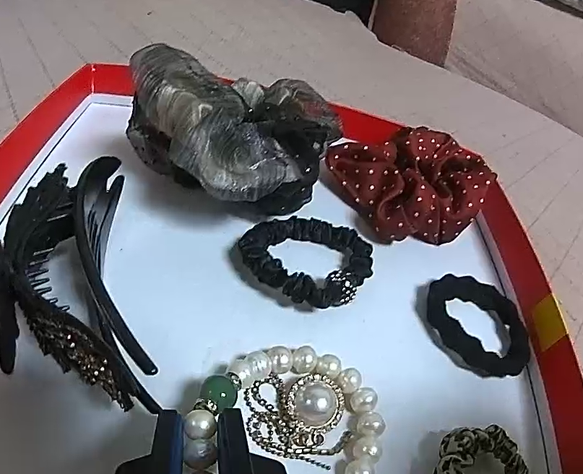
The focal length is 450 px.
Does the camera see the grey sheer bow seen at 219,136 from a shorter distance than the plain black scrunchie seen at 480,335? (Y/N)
Y

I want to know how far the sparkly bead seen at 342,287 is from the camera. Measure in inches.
approximately 6.8in

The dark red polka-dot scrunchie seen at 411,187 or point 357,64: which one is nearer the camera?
the dark red polka-dot scrunchie seen at 411,187

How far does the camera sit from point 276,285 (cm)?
approximately 16.7cm

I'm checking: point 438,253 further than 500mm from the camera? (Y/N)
N

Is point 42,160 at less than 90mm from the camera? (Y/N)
N

